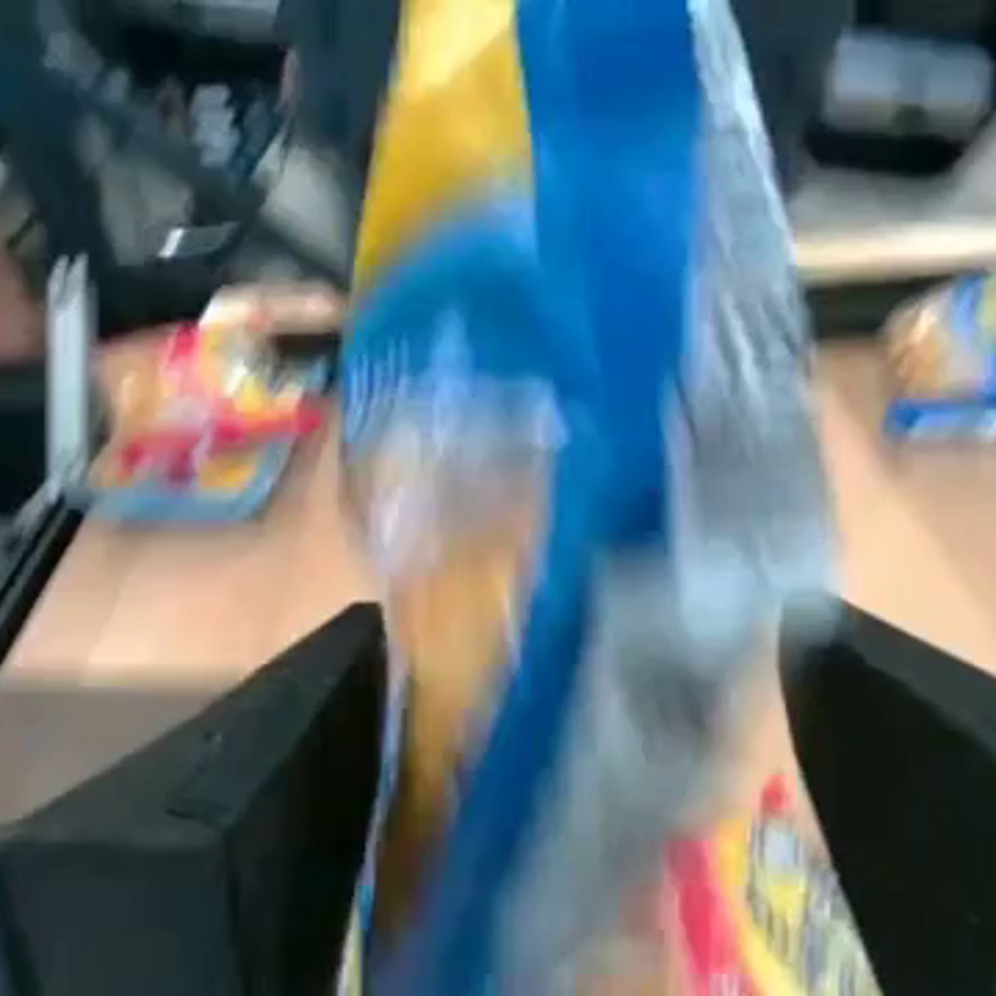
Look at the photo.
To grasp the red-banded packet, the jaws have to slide right.
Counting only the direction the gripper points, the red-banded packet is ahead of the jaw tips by 11.5cm.
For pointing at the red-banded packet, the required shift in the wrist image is down.
